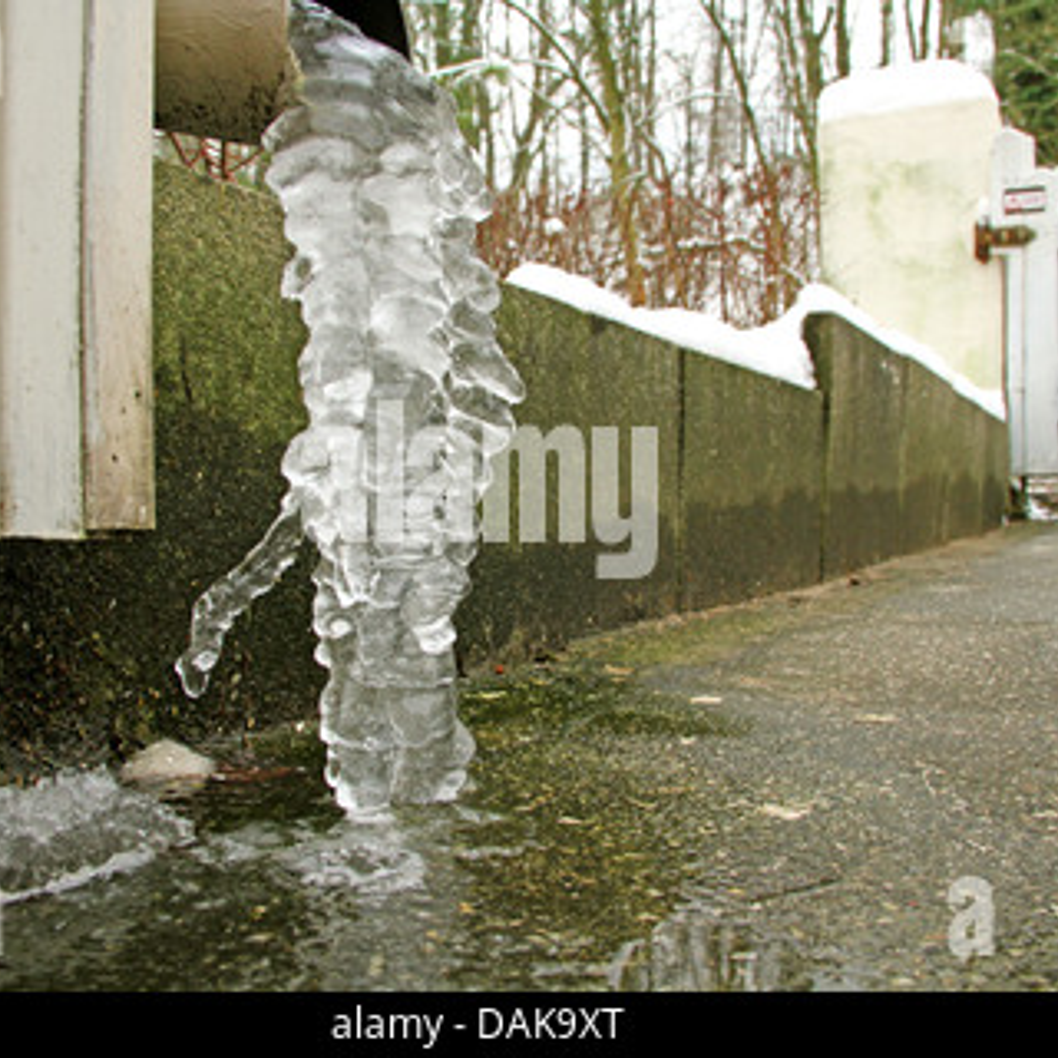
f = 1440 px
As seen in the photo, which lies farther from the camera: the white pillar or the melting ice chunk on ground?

The white pillar.

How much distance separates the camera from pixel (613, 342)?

1.85 m.

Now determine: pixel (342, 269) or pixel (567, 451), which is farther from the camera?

Pixel (567, 451).

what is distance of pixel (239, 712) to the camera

1.21 m.

